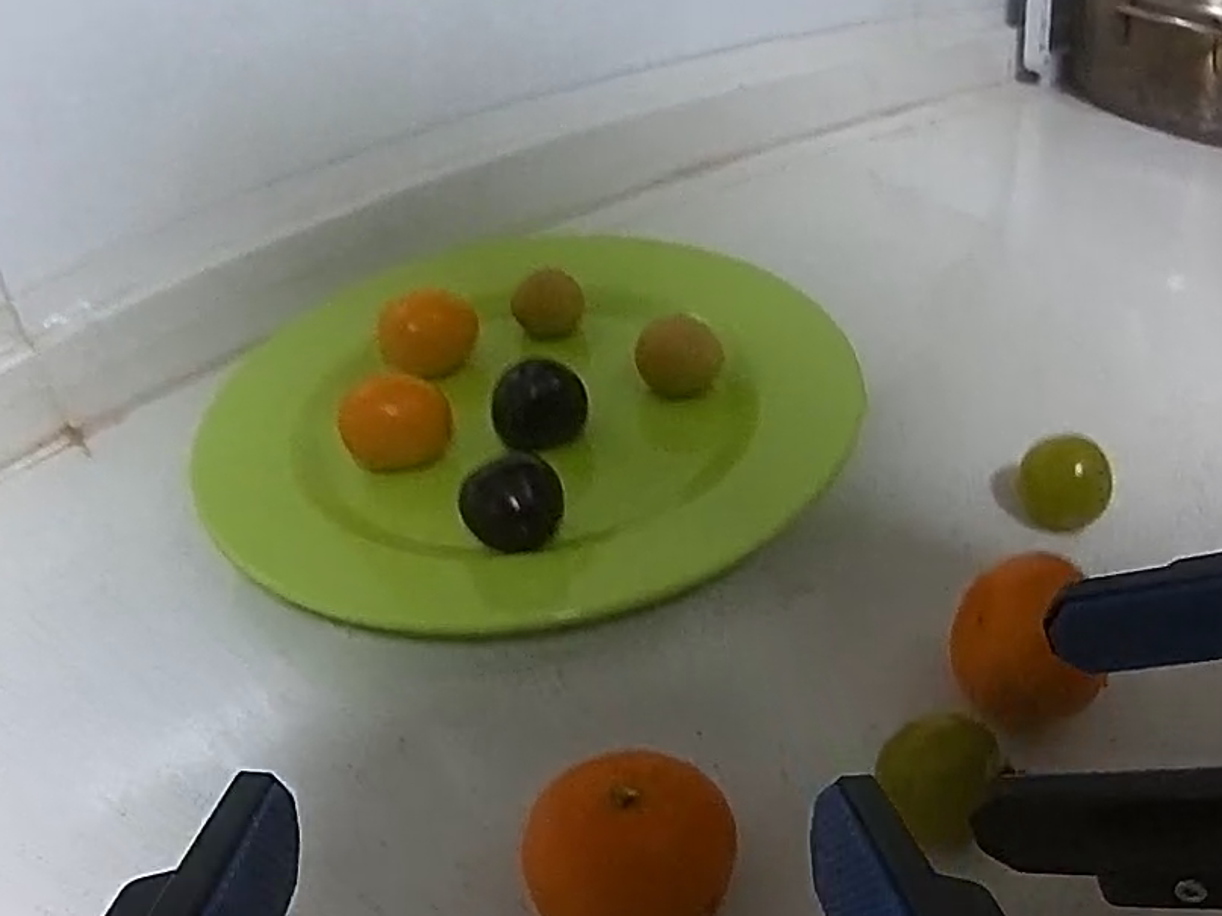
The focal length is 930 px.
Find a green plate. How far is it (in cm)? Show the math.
Location: (670, 488)
Edge pixels: (193, 483), (861, 384)
Size in pixels = √((861 - 193)² + (483 - 384)²) = 675 px
Physical size ≈ 21.4 cm
Depth = focal length × physical size / size in pixels = 930 × 21.4 / 675 = 29.5 cm
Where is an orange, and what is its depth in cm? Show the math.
Location: (627, 844)
Edge pixels: (527, 818), (727, 885)
Size in pixels = √((727 - 527)² + (885 - 818)²) = 211 px
Physical size ≈ 4.0 cm
Depth = focal length × physical size / size in pixels = 930 × 4.0 / 211 = 17.6 cm
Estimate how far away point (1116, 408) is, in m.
0.290
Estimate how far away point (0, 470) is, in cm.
33.9
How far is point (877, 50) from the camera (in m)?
0.520
